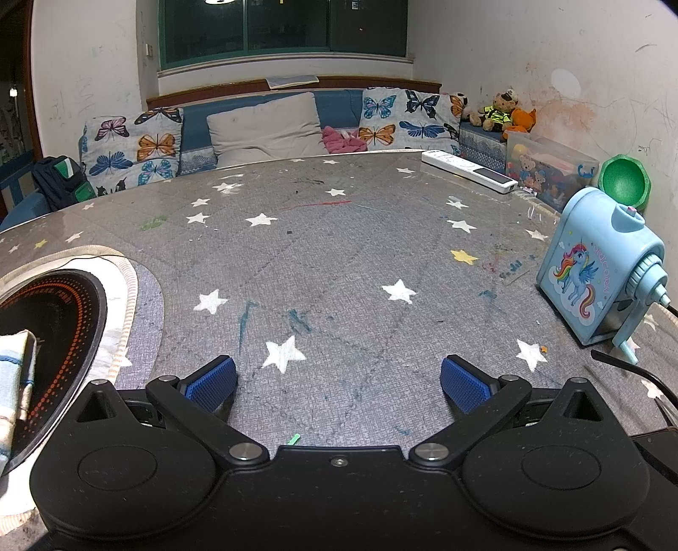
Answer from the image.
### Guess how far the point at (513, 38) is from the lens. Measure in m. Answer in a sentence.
The range from the camera to the point at (513, 38) is 1.239 m.

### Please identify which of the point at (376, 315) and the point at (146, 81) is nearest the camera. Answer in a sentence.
Between the point at (376, 315) and the point at (146, 81), the lens is nearest to the point at (376, 315).

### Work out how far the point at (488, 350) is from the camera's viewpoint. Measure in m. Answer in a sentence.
The range from the camera to the point at (488, 350) is 0.167 m.

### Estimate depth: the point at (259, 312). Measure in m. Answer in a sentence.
Looking through the camera, the point at (259, 312) is about 0.192 m away.

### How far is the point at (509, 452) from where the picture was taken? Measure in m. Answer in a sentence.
From the lens, the point at (509, 452) is about 0.049 m away.

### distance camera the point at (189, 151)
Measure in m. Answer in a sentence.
The distance between the lens and the point at (189, 151) is 1.465 m.

